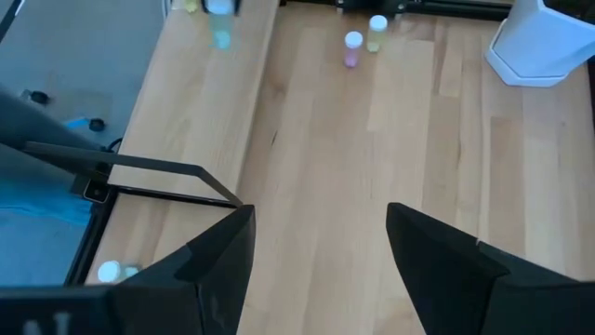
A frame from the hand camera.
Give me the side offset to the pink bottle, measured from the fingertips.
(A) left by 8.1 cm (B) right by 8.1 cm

B

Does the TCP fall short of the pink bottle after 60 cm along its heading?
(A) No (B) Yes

A

